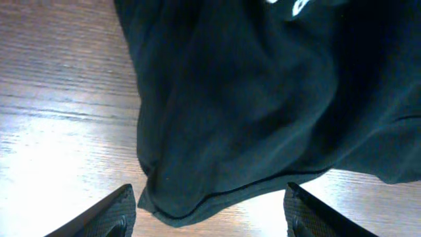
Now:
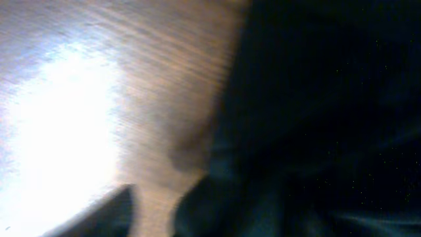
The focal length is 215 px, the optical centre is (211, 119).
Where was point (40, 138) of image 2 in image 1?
[11, 217]
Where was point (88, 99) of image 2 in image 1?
[39, 182]
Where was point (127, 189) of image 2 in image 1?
on the gripper
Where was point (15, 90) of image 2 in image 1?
out of view
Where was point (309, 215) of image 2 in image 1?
on the gripper
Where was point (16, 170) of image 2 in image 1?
out of view
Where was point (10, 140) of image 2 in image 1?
out of view
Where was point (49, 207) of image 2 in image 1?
out of view
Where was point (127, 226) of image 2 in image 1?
on the gripper
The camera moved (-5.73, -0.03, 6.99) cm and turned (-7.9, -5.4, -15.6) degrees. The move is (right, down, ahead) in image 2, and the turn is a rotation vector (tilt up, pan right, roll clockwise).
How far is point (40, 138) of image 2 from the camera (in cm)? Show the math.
In image 1: (11, 217)
Lens distortion: small
Without the rotation = (11, 217) rotated by (7.9, 5.4, 15.6) degrees = (39, 130)
Disparity in y = 130 − 138 = -8 px, too small to triangulate
Depth by eye ≈ 11.0 cm
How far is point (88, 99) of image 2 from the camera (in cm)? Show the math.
In image 1: (39, 182)
Lens distortion: small
Without the rotation = (39, 182) rotated by (7.9, 5.4, 15.6) degrees = (66, 107)
Disparity in x = 66 − 88 = -22 px
Pixels from centre = 66 − 211 = -145 px
Depth = (focal length × move right − pixels from centre × move ahead) ÷ disparity = (215 × (-5.73) − (-145) × 6.99) ÷ (-22) = (-1231.95 − (-1013.55)) ÷ (-22) = -218.4 ÷ (-22) = 9.9 cm
